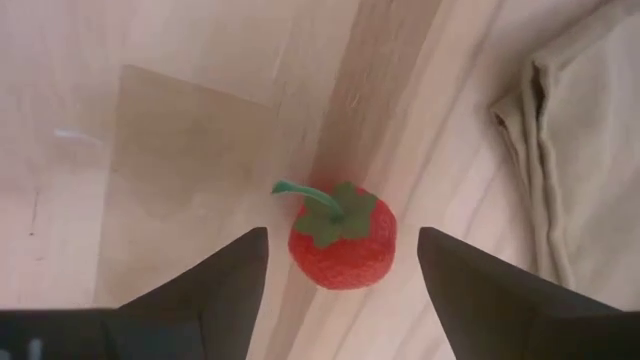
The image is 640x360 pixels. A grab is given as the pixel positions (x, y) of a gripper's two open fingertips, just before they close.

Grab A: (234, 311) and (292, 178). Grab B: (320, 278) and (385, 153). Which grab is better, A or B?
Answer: B

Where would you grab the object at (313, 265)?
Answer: [[304, 280], [372, 140]]

